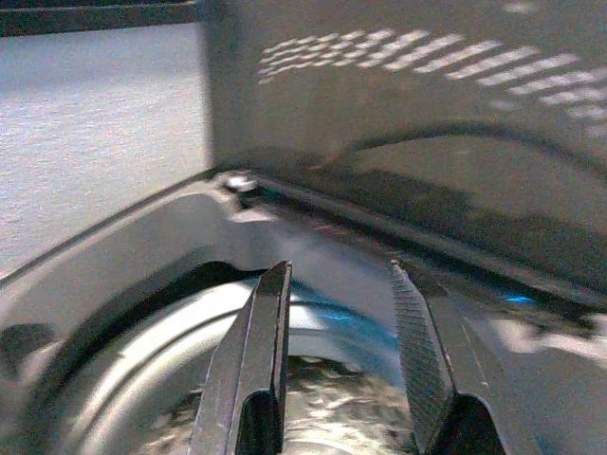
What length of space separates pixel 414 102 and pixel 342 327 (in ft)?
0.809

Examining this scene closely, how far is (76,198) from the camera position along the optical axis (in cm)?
49.6

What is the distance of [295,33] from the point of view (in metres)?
0.289

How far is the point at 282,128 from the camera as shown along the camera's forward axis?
0.339 m

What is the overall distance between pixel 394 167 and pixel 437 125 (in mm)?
46

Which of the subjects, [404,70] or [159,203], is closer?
[404,70]

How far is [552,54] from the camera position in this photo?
0.197 metres

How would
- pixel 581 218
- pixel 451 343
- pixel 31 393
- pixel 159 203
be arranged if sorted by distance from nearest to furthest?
pixel 451 343 → pixel 581 218 → pixel 31 393 → pixel 159 203

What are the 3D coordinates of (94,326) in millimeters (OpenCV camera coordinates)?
(-195, 98, 355)

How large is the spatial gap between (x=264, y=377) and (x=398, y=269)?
5.2cm

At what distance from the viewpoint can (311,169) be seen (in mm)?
338

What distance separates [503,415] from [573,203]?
0.205 metres

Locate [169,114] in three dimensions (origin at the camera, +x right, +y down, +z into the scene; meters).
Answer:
(-0.198, -0.158, 0.563)

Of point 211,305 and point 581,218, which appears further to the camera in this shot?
point 211,305

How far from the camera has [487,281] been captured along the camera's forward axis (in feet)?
0.866

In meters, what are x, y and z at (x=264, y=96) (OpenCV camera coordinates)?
(-0.035, -0.109, 0.333)

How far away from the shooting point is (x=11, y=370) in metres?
0.287

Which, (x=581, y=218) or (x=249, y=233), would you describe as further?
(x=249, y=233)

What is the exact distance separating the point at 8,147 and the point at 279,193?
31.5 cm

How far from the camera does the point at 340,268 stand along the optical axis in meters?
0.330

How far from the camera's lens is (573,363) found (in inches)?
8.54

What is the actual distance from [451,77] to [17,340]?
0.367m

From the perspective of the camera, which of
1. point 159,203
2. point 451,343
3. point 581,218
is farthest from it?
point 159,203
